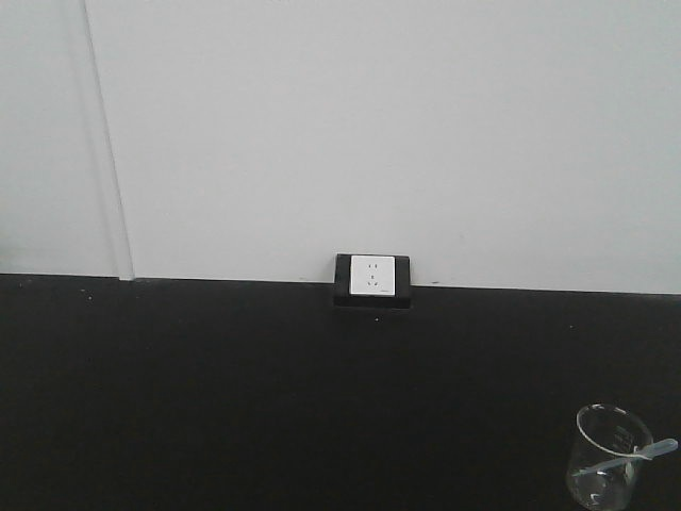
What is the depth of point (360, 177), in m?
0.99
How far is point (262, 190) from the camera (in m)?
1.00
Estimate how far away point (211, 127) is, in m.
0.96
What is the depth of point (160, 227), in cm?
105.3
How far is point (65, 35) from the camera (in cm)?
90.9
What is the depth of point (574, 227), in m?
1.01
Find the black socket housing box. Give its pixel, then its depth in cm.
(403, 296), 99.0 cm
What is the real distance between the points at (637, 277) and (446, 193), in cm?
42.6
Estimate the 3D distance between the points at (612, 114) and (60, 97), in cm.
98.7
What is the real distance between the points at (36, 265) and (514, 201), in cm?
98.3
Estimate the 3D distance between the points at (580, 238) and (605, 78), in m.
0.30
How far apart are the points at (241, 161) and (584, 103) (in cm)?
62.3
